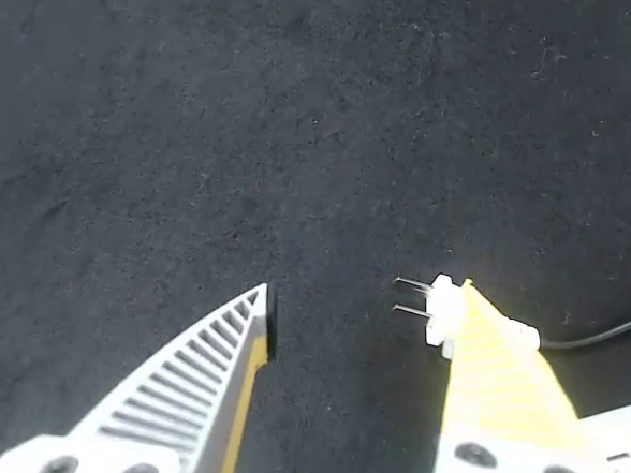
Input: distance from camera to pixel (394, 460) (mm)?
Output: The z-distance from the camera to pixel (394, 460) is 171 mm.
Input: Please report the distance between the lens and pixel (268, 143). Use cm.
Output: Relative to the camera, pixel (268, 143) sits at a depth of 20.3 cm.
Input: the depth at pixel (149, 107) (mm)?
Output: Pixel (149, 107) appears at a camera distance of 209 mm.
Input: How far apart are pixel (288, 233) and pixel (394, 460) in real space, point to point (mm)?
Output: From pixel (288, 233) to pixel (394, 460) it is 89 mm.
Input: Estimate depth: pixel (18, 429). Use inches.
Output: From the lens, pixel (18, 429) is about 7.0 in away.
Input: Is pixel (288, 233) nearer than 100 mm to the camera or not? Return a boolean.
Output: false
